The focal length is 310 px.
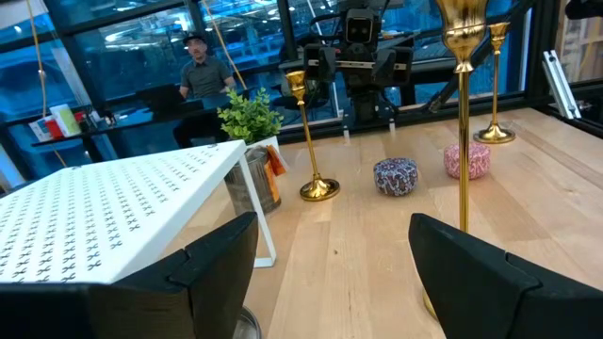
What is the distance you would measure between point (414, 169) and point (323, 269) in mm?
202

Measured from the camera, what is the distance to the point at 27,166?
14.102ft

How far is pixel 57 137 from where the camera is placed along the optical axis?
232.6cm

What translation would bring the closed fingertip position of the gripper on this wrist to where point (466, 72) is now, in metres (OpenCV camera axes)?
(0.099, -0.087, 0.094)

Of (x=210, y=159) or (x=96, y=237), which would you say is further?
(x=210, y=159)

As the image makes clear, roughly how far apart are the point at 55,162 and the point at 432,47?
4945mm

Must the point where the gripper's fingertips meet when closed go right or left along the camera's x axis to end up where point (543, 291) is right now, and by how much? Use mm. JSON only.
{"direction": "right", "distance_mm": 35}

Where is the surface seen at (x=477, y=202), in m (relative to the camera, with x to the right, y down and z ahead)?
(0.228, 0.040, 0.399)

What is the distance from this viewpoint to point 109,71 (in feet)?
11.73

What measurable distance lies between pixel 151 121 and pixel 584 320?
8.171 feet

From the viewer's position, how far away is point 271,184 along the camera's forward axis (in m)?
0.48

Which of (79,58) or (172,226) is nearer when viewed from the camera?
(172,226)

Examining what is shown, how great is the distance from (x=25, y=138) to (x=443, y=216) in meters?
5.49

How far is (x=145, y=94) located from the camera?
2.36 meters

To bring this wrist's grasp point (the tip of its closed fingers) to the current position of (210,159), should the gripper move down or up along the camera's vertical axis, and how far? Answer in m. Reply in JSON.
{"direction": "up", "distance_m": 0.031}

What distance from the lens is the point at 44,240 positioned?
19.5 cm

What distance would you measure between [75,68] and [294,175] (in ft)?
13.79

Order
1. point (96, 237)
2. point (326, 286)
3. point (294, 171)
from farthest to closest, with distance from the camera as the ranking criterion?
point (294, 171)
point (326, 286)
point (96, 237)

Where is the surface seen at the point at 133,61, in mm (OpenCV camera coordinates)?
(-1986, -1293, 3513)

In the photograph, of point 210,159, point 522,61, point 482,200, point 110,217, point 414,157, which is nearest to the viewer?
point 110,217

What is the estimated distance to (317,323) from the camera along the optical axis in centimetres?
28.3

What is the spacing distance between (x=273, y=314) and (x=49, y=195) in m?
0.24

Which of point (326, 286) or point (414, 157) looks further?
point (414, 157)

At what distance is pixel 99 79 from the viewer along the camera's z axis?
3.62 meters

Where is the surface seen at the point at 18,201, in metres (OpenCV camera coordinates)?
(-0.266, 0.027, 0.281)

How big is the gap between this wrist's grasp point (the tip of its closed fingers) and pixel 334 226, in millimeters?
315

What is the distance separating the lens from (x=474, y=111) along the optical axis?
0.71 m
